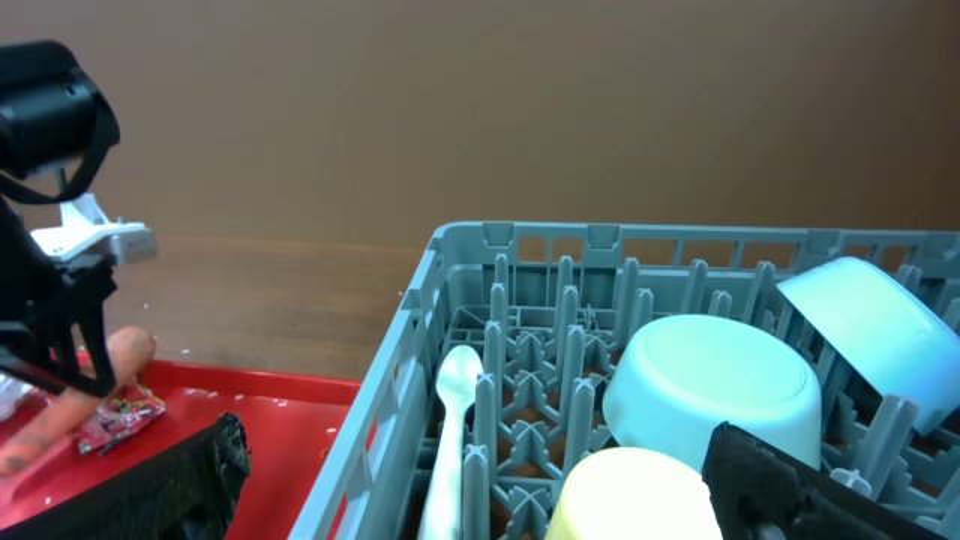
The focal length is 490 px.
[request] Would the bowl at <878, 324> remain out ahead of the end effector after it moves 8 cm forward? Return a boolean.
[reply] true
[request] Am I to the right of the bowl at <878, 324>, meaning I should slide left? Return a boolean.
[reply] false
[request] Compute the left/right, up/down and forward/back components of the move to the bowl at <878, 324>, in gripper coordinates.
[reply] right: 22.7 cm / down: 7.1 cm / forward: 16.5 cm
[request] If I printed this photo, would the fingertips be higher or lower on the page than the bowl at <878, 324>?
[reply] lower
